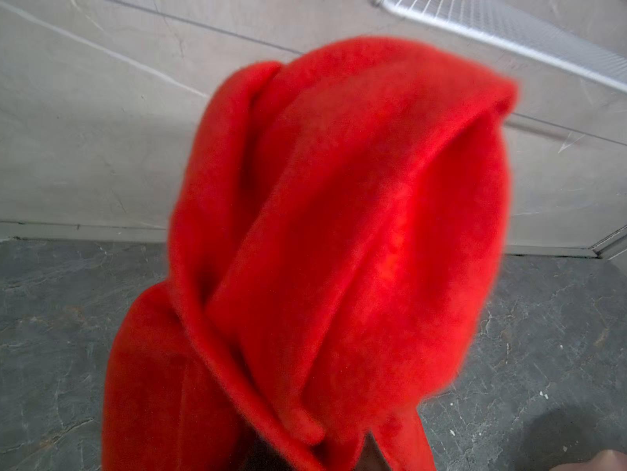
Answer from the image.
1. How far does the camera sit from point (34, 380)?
about 227 mm
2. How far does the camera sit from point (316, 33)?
about 219 mm
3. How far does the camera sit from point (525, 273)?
about 501 mm
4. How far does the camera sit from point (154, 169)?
about 289 mm
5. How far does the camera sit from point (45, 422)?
about 216 mm
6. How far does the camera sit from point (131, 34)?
about 200 mm
